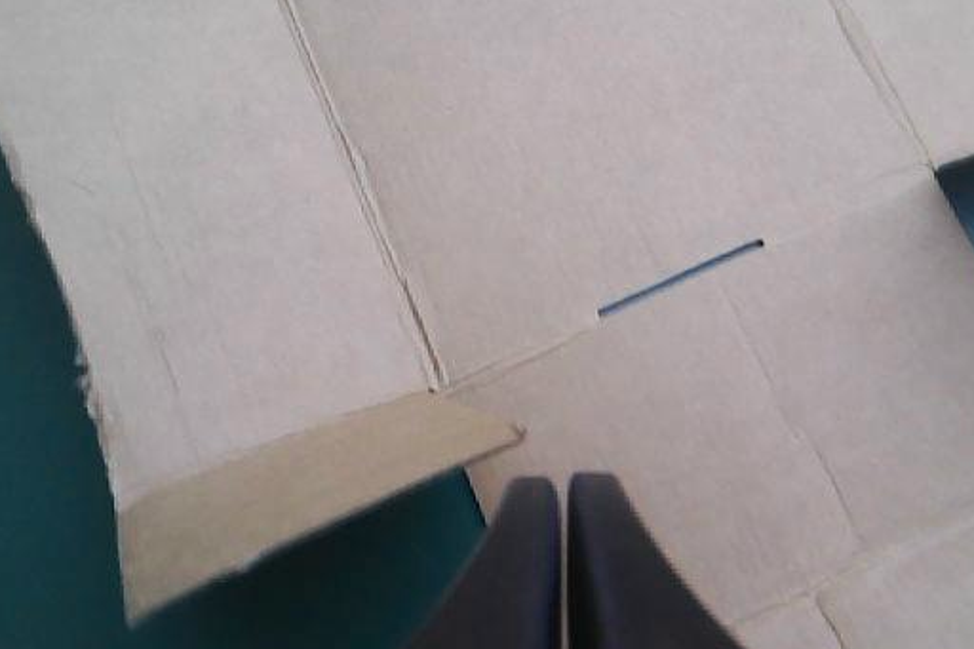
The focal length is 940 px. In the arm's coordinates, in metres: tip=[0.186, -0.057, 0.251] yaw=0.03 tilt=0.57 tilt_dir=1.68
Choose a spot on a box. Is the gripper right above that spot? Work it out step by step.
Box: pixel (619, 136)
Where the gripper would land: (589, 511)
Offset right in the image ≈ 0.014 m
Offset up in the image ≈ 0.124 m
Image right, in the arm's axes = (cos(yaw), sin(yaw)) = (cos(0.03), sin(0.03)) = (1.000, 0.030)
Image up, in the arm's axes = (-sin(yaw), cos(yaw)) = (-0.030, 1.000)
Move = offset right · image right + offset up · image up = 0.014 · (1.000, 0.030) + 0.124 · (-0.030, 1.000) = (0.010, 0.124) m
Goal = tip + move = (0.186, -0.057) + (0.010, 0.124) = (0.196, 0.067) m
Distance to move = √(0.010² + 0.124²) = 0.124 m
Lined up (within 0.02 m)? 0.124 ≥ 0.02, so no
